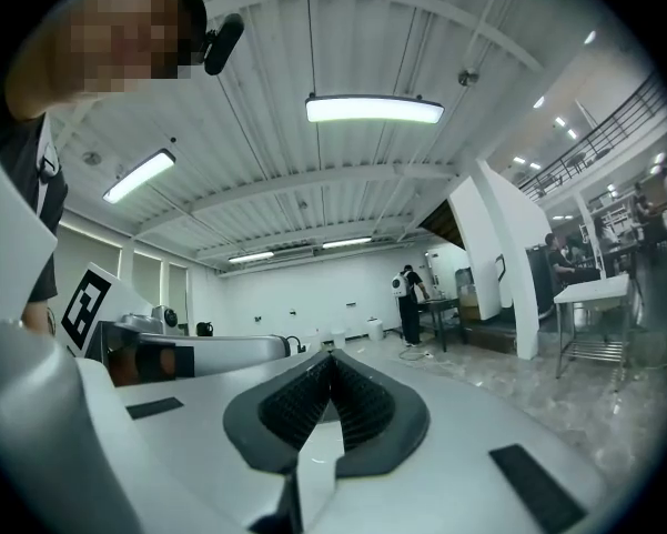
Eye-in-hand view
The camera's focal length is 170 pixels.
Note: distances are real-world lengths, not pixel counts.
* **the spot at pixel [472, 369] to the spot at pixel [179, 251] straight line:** 554 cm
* **farther from camera (the spot at pixel [284, 144] vs the spot at pixel [263, 315]):** the spot at pixel [263, 315]
* **depth reading for the spot at pixel [472, 369]:** 157 cm
